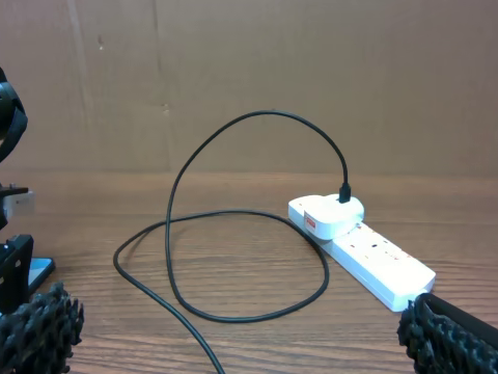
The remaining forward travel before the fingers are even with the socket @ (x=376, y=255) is 23.3cm.
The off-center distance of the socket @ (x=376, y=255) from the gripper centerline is 13.7cm to the right.
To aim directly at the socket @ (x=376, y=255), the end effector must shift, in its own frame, down.
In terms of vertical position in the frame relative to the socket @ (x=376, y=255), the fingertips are further down.
